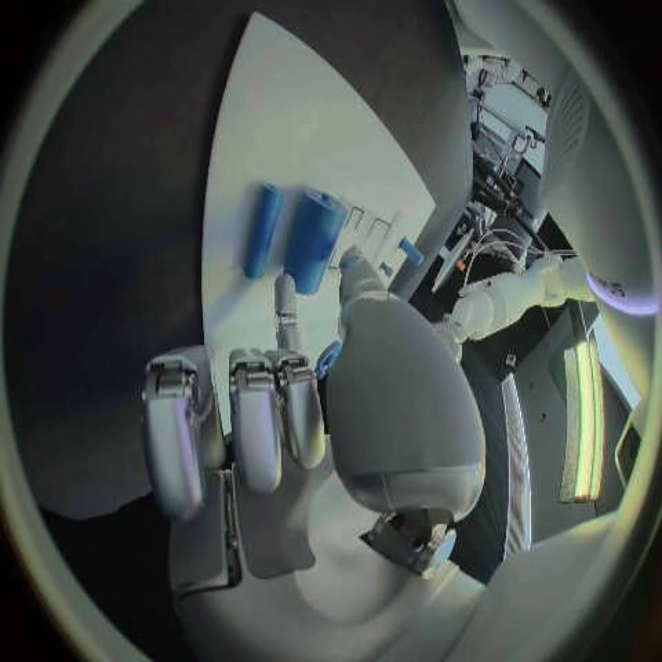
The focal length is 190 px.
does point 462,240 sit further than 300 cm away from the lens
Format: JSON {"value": false}
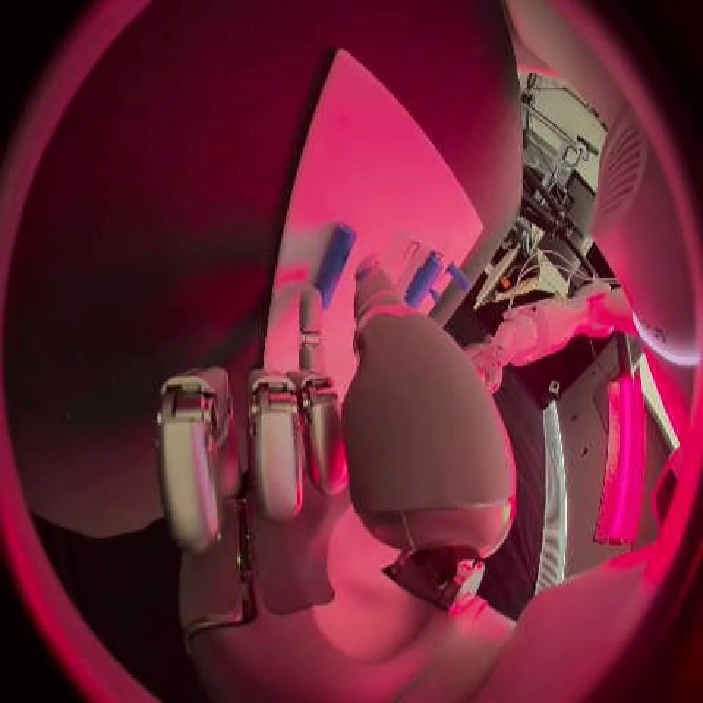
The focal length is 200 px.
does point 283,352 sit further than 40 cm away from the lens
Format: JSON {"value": false}
